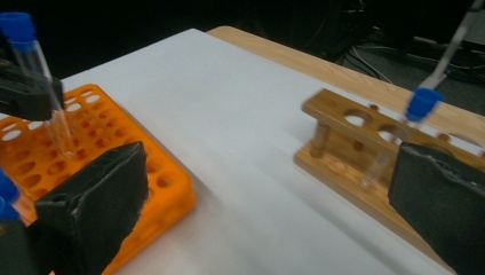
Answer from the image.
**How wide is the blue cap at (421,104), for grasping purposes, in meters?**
0.015 meters

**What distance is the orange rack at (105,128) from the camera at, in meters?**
0.272 meters

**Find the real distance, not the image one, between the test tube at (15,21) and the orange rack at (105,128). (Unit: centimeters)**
14.0 centimeters

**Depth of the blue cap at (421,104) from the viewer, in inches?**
6.3 inches

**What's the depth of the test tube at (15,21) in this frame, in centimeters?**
14.6 centimeters

